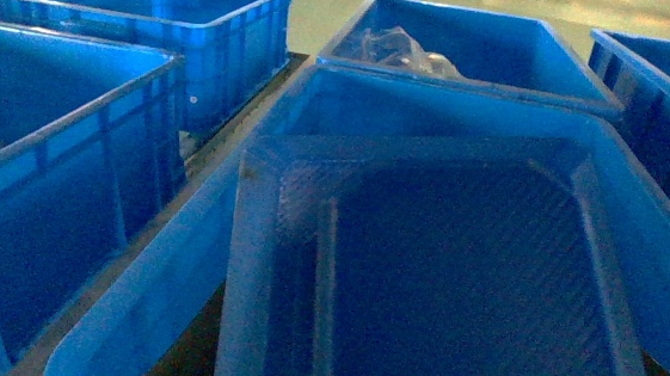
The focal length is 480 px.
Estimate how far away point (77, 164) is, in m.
0.378
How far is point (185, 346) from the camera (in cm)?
7.1
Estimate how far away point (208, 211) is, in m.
0.275
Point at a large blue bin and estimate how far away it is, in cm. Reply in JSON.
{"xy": [516, 44], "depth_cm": 92.8}
